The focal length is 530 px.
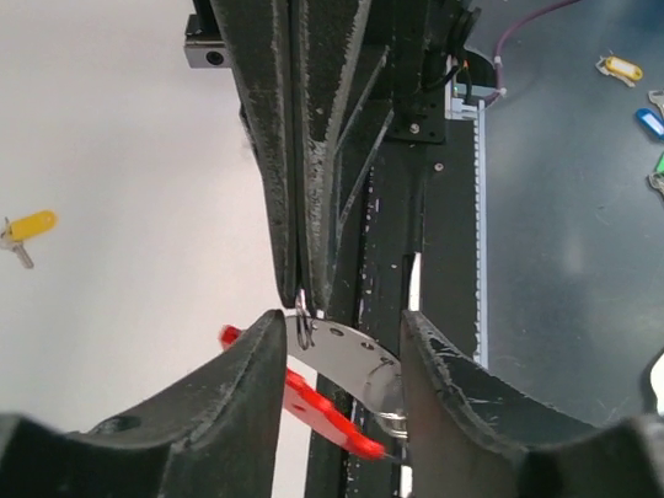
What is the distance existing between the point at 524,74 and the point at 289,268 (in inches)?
24.09

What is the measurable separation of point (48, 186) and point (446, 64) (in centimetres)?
47.4

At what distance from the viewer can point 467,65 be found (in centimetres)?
64.6

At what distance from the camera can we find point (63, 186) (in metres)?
0.567

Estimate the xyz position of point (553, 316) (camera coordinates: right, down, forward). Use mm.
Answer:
(226, 69, 529)

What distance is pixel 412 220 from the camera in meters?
0.564

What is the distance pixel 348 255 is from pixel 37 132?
370mm

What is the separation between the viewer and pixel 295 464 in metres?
0.472

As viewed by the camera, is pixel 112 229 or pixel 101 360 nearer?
pixel 101 360

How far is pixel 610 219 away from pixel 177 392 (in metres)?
0.592

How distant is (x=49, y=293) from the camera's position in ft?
1.715

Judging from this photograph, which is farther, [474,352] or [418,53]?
[474,352]

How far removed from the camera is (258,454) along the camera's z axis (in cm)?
10.1

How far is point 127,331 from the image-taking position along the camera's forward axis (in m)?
0.511

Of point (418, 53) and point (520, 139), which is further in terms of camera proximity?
point (520, 139)

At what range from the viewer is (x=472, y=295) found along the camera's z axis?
53.3 cm

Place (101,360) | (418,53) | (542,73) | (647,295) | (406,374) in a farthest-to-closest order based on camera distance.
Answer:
(542,73)
(647,295)
(101,360)
(418,53)
(406,374)

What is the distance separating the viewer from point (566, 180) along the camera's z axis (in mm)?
592

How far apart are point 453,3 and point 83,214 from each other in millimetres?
425

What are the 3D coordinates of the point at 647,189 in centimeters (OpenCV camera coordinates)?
(36.1, -6.7, 59.1)

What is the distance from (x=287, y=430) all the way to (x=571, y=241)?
35.6 centimetres

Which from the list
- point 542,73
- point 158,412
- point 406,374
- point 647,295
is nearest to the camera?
point 158,412

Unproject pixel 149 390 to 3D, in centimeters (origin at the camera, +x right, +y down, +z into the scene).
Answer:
(-16.9, 13.1, 49.1)
